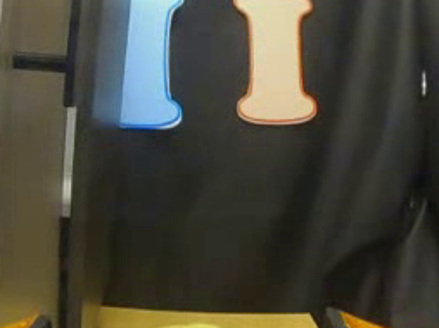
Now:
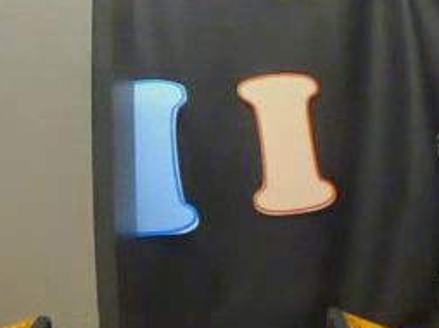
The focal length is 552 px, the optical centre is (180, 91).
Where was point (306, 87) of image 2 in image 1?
[301, 5]
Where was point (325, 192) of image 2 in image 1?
[307, 107]
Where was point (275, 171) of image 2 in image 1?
[261, 81]
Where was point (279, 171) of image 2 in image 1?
[264, 82]
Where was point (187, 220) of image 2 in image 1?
[171, 116]
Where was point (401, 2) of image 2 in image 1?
out of view
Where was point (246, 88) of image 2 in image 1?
out of view
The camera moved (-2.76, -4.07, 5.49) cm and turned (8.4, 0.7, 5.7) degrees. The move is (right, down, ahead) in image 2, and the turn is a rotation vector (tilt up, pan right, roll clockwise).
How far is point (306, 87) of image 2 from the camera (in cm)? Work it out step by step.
Match in image 1: (301, 5)
Lens distortion: too large to triangulate
Depth ≈ 105.5 cm
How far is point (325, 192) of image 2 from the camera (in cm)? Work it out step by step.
Match in image 1: (307, 107)
Lens distortion: too large to triangulate
Depth ≈ 102.1 cm
